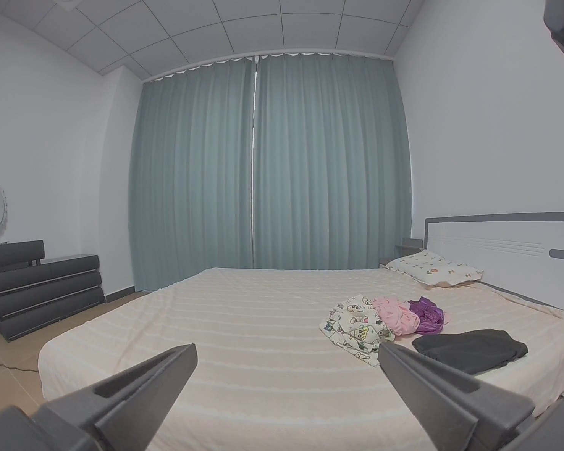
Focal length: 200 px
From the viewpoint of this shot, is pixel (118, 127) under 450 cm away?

yes

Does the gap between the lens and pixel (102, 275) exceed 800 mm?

yes

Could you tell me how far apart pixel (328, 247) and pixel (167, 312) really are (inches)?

61.8 in

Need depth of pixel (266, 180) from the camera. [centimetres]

200.3 cm

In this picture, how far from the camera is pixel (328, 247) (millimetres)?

1947 mm

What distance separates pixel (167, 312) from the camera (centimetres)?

70.2 cm

